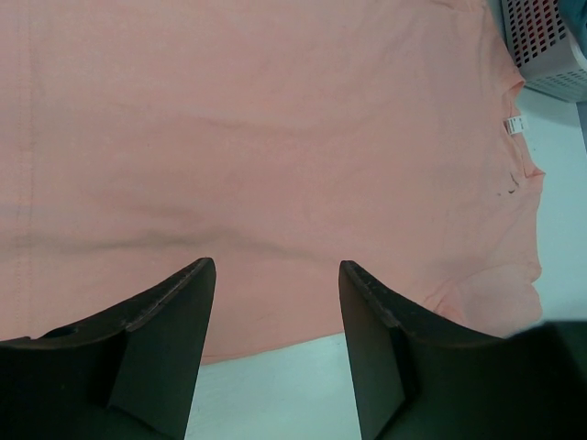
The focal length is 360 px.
Input: how far behind point (124, 237), depth-wise, is point (553, 163)?
[A] 152.2cm
[B] 31.4cm
[C] 53.2cm
[D] 90.0cm
Output: B
